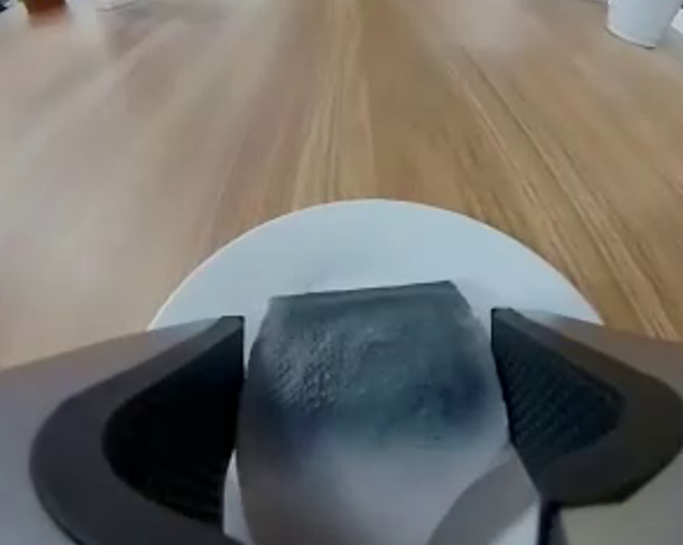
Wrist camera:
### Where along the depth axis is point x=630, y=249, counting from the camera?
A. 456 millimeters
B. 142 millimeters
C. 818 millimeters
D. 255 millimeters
B.

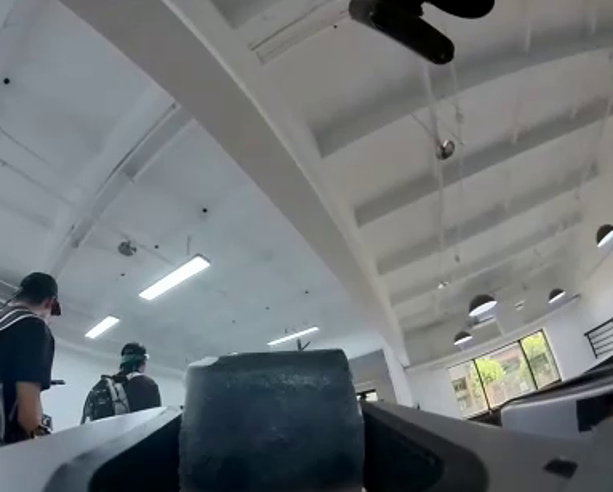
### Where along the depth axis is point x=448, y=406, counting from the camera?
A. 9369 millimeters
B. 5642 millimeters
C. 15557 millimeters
B.

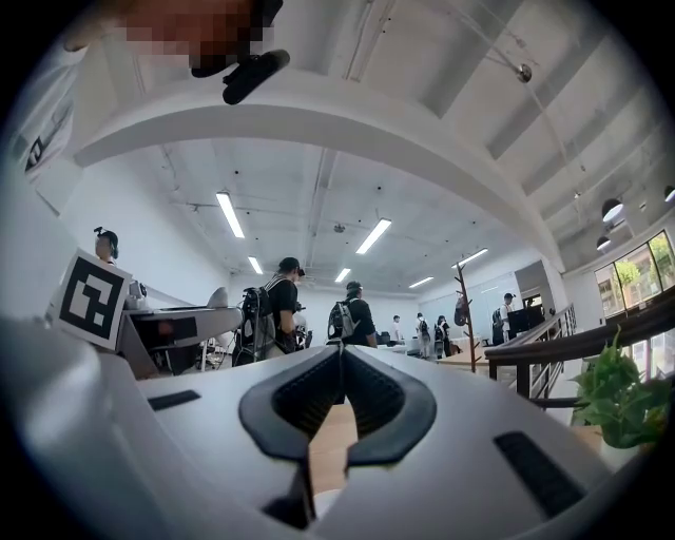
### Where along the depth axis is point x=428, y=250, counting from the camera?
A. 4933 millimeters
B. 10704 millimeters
A.

